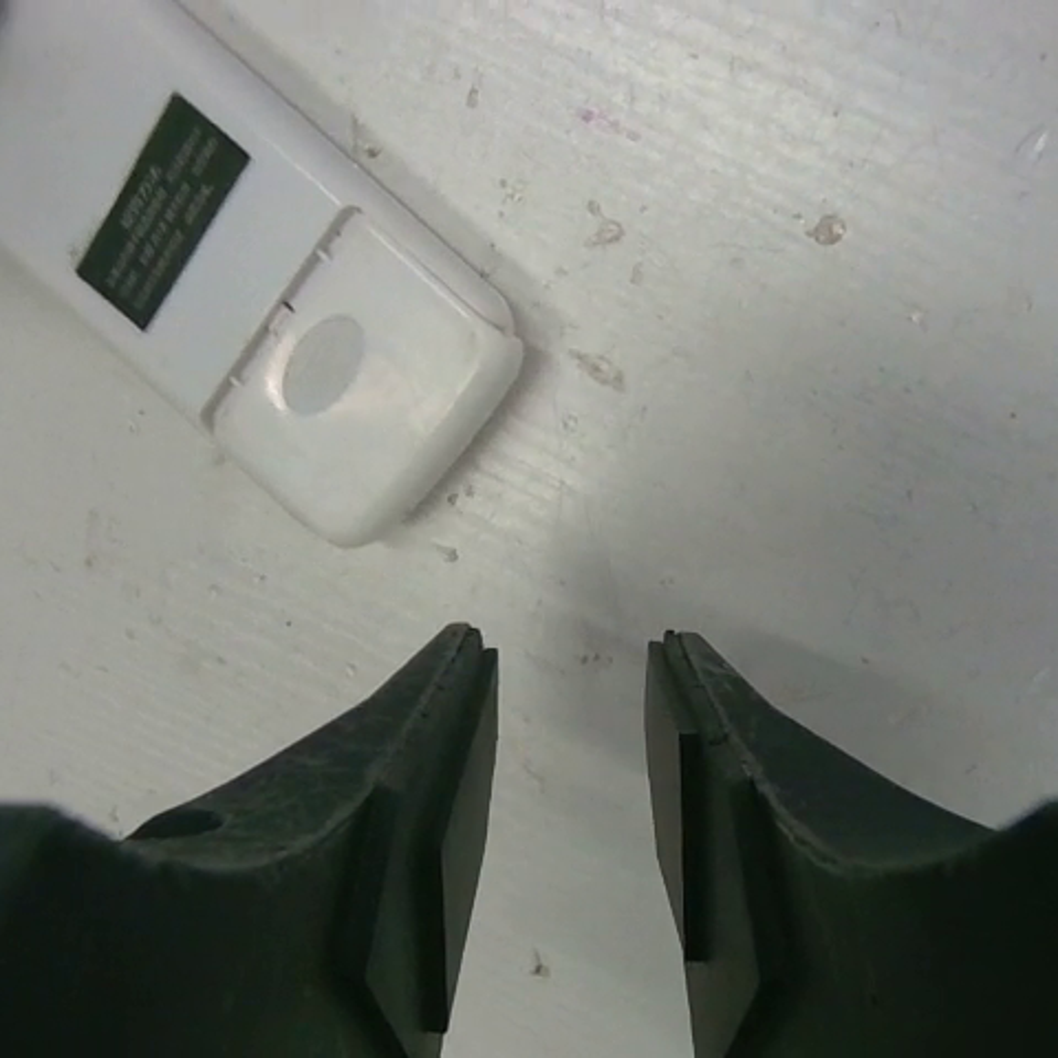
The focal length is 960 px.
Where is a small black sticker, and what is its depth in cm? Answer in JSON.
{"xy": [188, 164], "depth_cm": 15.9}
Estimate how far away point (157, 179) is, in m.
0.161
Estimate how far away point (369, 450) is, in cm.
16.7
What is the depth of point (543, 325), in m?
0.171
